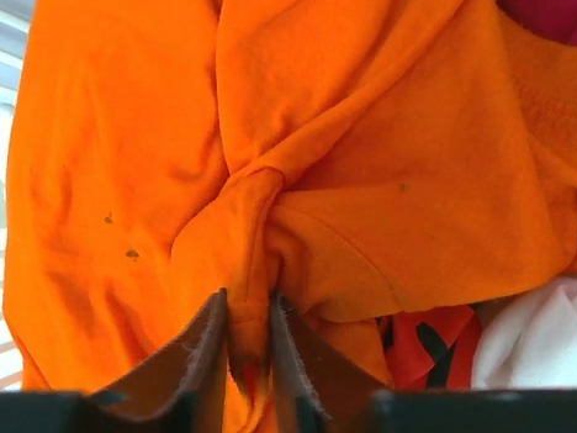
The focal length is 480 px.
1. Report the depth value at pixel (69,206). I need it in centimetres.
22.3 centimetres
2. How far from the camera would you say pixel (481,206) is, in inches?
5.5 inches
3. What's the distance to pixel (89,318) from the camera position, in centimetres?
23.0 centimetres
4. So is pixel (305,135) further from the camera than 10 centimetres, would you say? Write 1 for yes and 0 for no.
1
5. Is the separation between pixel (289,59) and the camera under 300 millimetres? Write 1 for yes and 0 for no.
1
